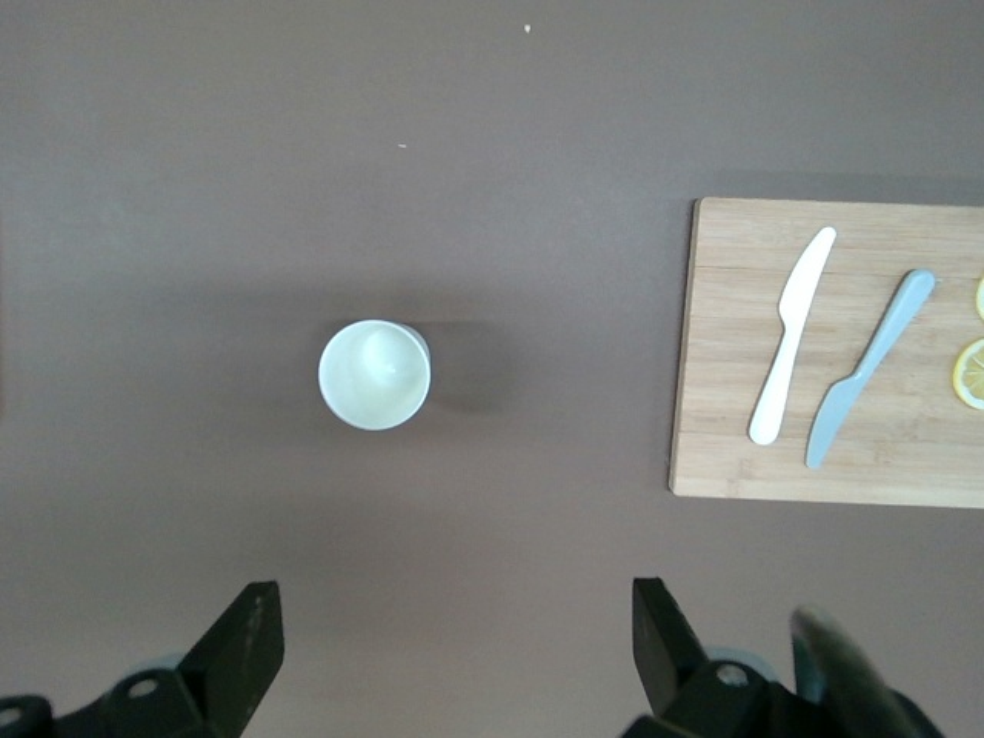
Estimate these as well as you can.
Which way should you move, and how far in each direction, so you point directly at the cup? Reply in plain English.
Adjust 0.085 metres left and 0.023 metres up.
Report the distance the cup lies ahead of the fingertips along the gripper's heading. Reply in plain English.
0.329 metres ahead.
